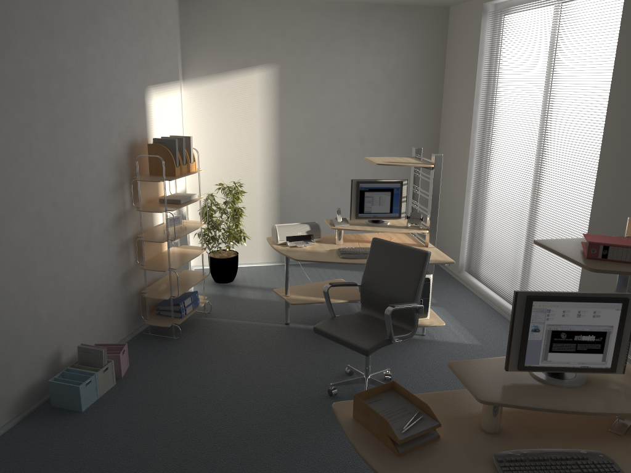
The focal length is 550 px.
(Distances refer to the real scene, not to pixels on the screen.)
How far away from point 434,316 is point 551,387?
8.29 ft

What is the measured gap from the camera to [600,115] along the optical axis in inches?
157

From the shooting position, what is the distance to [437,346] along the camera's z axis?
464 cm

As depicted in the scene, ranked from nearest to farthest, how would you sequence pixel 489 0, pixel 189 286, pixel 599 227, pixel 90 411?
pixel 90 411 < pixel 599 227 < pixel 189 286 < pixel 489 0

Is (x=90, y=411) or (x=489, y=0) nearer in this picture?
(x=90, y=411)

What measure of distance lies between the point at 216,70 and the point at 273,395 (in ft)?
12.0

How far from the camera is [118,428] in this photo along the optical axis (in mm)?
3487

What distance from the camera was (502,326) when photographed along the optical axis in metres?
5.05

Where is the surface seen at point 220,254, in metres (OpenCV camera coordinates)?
(-1.01, 0.19, 5.82)

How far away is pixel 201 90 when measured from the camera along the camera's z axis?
594cm

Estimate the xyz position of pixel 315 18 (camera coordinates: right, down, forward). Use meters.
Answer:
(0.00, -2.39, 5.97)

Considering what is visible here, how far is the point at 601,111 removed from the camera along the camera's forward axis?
4154 millimetres

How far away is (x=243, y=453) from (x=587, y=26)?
3877mm

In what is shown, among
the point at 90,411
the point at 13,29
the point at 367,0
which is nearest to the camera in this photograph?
the point at 13,29

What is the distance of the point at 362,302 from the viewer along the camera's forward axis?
407 cm

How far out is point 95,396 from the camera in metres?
3.78

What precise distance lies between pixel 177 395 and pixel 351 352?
1.44 metres

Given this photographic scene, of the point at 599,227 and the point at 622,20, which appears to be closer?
the point at 622,20

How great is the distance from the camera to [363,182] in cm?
489

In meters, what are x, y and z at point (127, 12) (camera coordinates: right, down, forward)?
(-1.47, -1.76, 4.29)

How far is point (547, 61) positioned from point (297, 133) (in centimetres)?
275

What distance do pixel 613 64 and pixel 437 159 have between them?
146 centimetres
